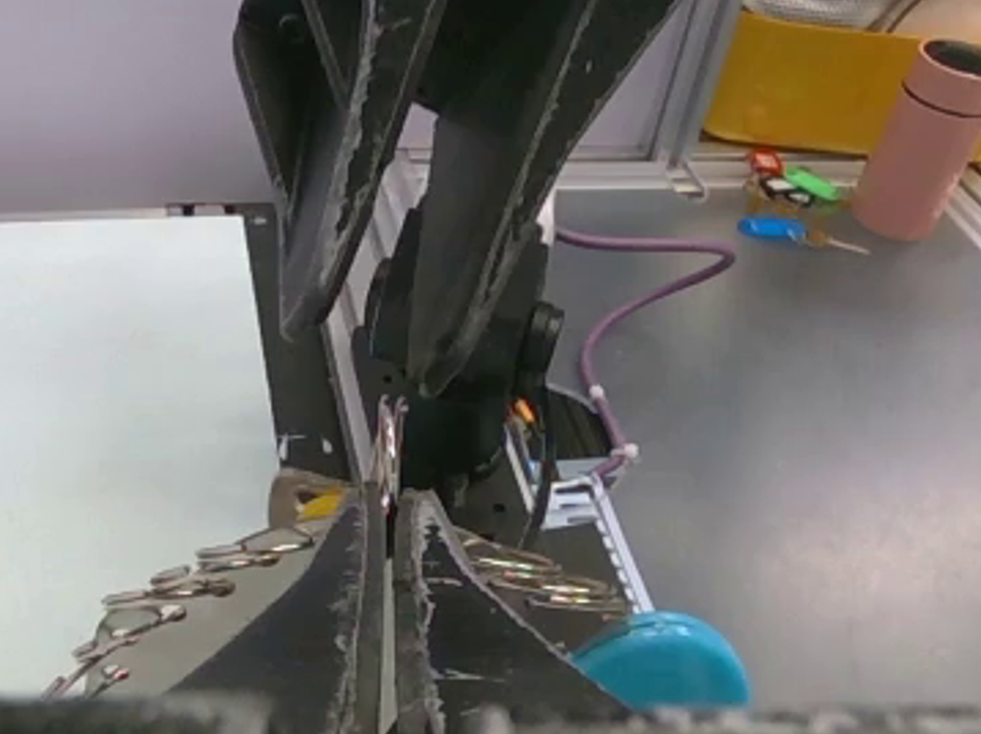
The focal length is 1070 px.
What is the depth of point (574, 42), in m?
0.164
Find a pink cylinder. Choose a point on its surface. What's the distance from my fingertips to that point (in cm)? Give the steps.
Where the fingertips would meet: at (388, 508), depth ≈ 14.9 cm
Pink cylinder: at (954, 83), depth ≈ 72.4 cm
Forward = object depth - fingertip depth = 72.4 - 14.9 = 57.5 cm
Right of the fingertips ≈ 37.9 cm
Down from the fingertips ≈ -22.0 cm
Straight-line distance = √(forward² + right² + down²) = √(57.5² + 37.9² + (-22.0)²) = 72.3 cm
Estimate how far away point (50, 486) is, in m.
0.548
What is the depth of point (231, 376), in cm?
62.4
